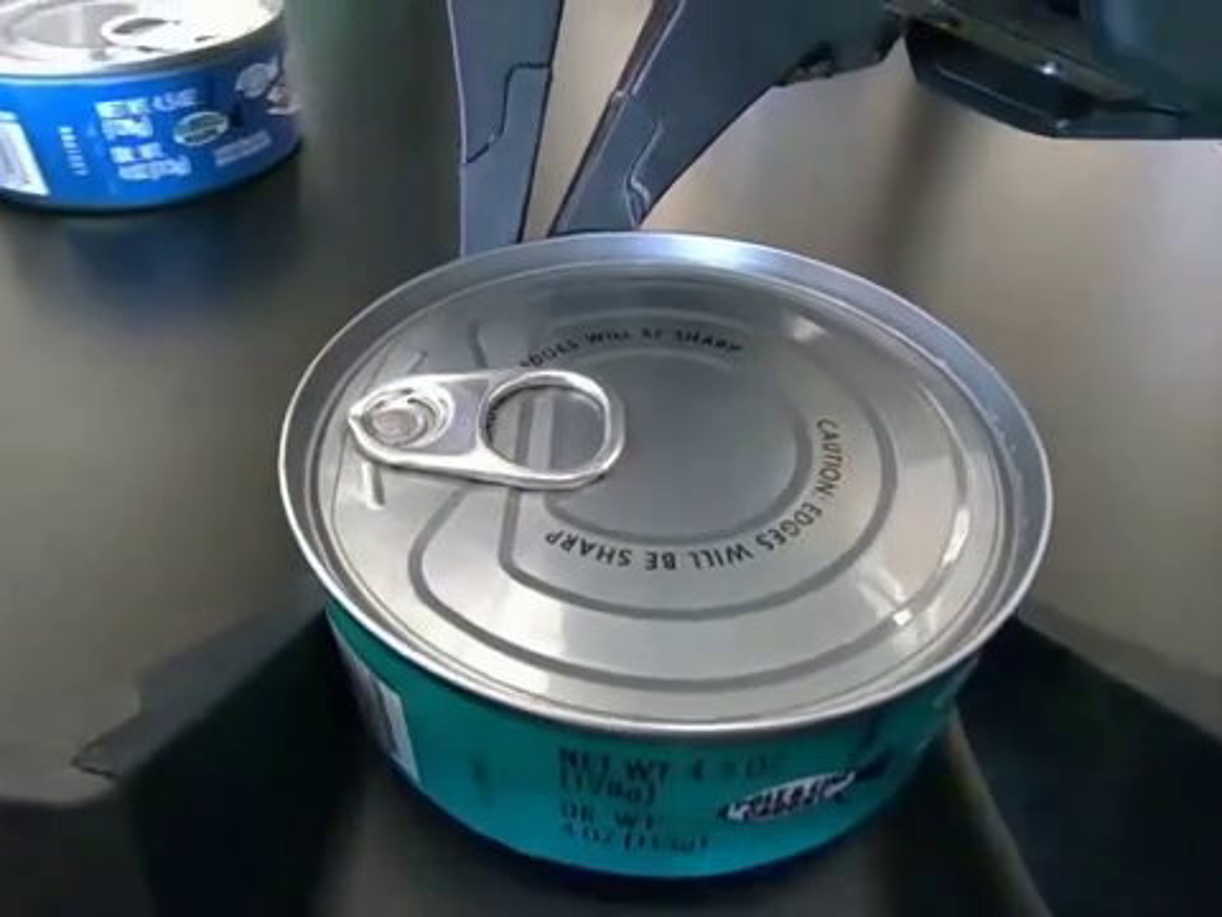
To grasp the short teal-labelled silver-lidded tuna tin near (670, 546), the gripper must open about 7.8 cm.
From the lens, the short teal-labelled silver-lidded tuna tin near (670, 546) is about 8.2 cm away.
